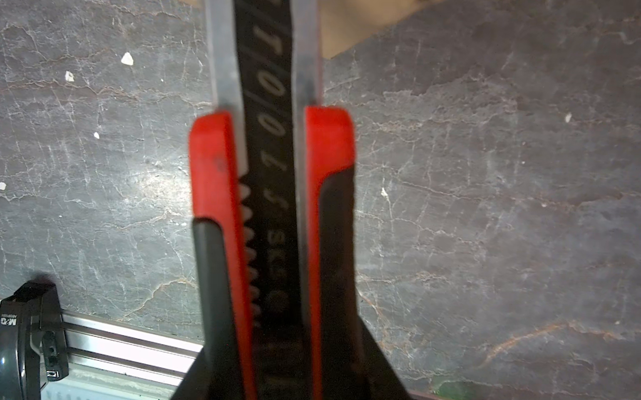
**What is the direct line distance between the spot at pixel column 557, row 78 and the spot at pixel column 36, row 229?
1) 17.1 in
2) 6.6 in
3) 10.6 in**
1) 17.1 in

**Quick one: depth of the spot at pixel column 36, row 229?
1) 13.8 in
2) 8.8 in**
2) 8.8 in

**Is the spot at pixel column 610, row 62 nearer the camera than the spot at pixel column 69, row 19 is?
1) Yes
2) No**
2) No

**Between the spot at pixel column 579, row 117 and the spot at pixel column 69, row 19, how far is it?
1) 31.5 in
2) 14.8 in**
2) 14.8 in

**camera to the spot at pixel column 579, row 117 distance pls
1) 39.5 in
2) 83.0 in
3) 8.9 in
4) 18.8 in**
3) 8.9 in

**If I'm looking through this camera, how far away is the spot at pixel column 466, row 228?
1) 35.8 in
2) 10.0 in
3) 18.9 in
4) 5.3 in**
2) 10.0 in

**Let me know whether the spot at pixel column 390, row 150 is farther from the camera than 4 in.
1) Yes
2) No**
1) Yes

